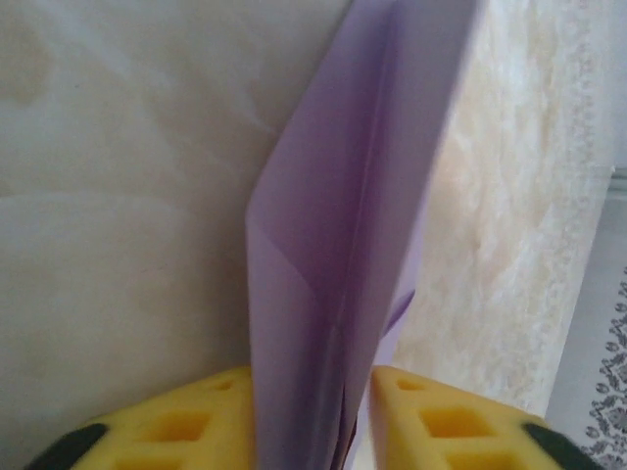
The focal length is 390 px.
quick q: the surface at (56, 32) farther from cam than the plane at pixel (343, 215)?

no

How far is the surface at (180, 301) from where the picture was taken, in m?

I'd estimate 0.085 m.

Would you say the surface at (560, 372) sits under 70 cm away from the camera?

yes

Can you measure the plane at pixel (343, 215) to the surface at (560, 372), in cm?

I get 58.2 cm.

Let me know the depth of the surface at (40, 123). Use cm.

6.2 cm from the camera.

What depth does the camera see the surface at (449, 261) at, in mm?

The surface at (449, 261) sits about 186 mm away.

